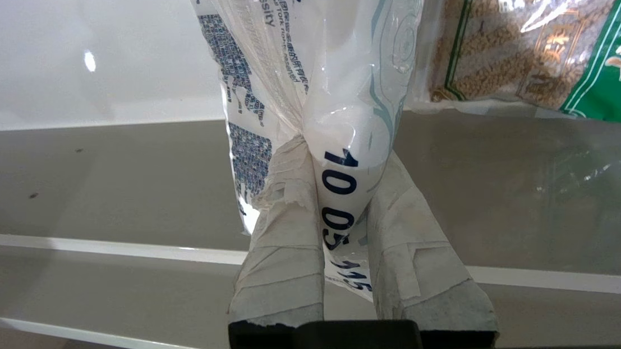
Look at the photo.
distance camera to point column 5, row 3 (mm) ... 311
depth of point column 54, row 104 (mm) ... 390
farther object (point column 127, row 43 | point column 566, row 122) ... point column 127, row 43
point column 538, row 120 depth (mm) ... 273
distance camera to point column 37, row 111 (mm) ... 405
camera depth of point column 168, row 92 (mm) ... 341
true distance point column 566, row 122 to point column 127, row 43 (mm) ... 361
